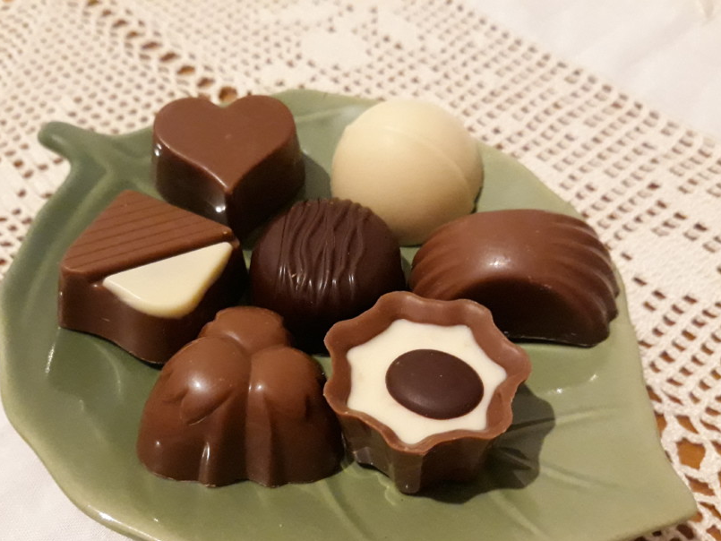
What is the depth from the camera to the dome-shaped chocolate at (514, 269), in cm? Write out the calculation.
Edges: (411, 270), (619, 288)
Real size across the view ≈ 3.9 cm
Size in pixels = √((619 − 411)² + (288 − 270)²) = 209 px
Focal length ≈ 670 px
Distance from the camera = focal length × real size ÷ size in pixels = 670 × 3.9 ÷ 209 = 12.5 cm
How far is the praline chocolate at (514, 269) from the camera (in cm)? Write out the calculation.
Edges: (411, 264), (618, 284)
Real size across the view ≈ 3.9 cm
Size in pixels = √((618 − 411)² + (284 − 264)²) = 208 px
Distance from the camera = focal length × real size ÷ size in pixels = 670 × 3.9 ÷ 208 = 12.6 cm
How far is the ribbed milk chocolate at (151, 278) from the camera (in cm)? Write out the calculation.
Edges: (78, 235), (236, 302)
Real size across the view ≈ 3.2 cm
Size in pixels = √((236 − 78)² + (302 − 235)²) = 172 px
Distance from the camera = focal length × real size ÷ size in pixels = 670 × 3.2 ÷ 172 = 12.5 cm
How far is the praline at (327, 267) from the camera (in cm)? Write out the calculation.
Edges: (254, 304), (373, 213)
Real size across the view ≈ 2.8 cm
Size in pixels = √((373 − 254)² + (304 − 213)²) = 150 px
Distance from the camera = focal length × real size ÷ size in pixels = 670 × 2.8 ÷ 150 = 12.5 cm
